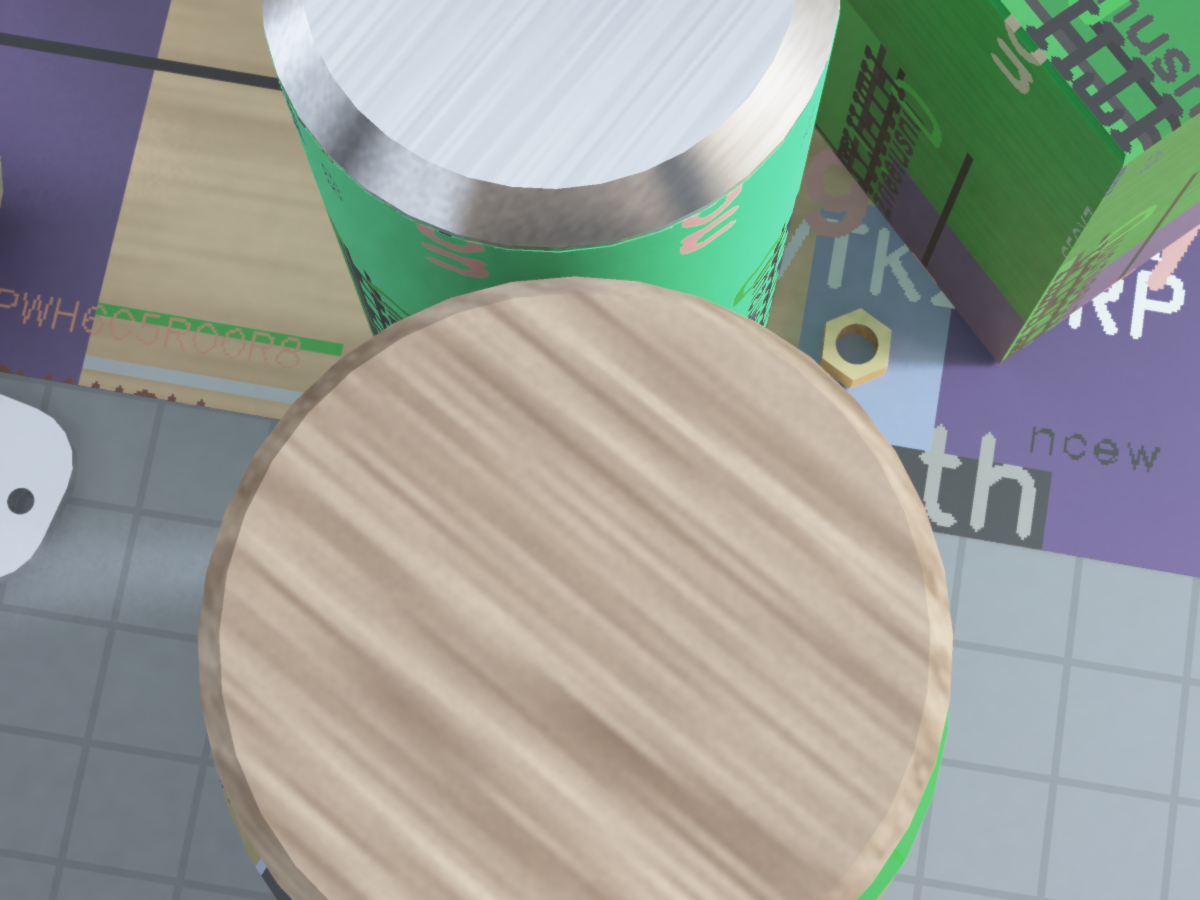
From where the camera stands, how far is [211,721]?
0.166 m

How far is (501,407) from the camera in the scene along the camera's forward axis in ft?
0.558

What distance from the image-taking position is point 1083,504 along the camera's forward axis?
320mm

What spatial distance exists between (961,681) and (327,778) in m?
0.168

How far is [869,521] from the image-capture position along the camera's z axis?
0.551 ft

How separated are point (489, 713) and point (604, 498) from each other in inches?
0.73

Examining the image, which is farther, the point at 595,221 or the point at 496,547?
the point at 595,221

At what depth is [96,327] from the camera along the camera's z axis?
1.075ft

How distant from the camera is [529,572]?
167 millimetres

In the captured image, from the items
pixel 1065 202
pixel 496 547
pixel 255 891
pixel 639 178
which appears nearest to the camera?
pixel 496 547

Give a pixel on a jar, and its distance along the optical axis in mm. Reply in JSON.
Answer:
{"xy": [576, 615], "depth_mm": 166}

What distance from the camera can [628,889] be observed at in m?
0.161

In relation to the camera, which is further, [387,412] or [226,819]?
[226,819]

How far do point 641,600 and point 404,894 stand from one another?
28 millimetres

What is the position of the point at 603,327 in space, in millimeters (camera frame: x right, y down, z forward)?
(0, -10, 172)

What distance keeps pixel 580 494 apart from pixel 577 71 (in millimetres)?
44

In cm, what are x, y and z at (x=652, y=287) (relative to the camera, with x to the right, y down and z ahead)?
(0.4, -1.3, 17.4)

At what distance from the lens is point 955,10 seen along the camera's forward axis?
261mm
